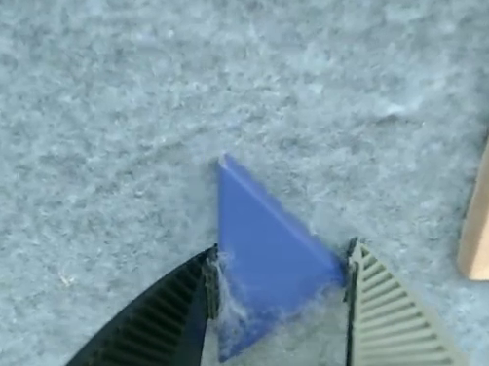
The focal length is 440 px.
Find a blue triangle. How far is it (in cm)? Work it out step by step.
Position in the image: (256, 244)
Edge pixels: (217, 257), (338, 257)
Span in the image = 338 - 217 = 121 px
True span ~ 3.2 cm
Distance = focal length * true span / span in the image = 440 * 3.2 / 121 = 11.6 cm
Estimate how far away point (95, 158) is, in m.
0.11
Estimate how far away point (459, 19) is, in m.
0.09
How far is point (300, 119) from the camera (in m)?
0.10
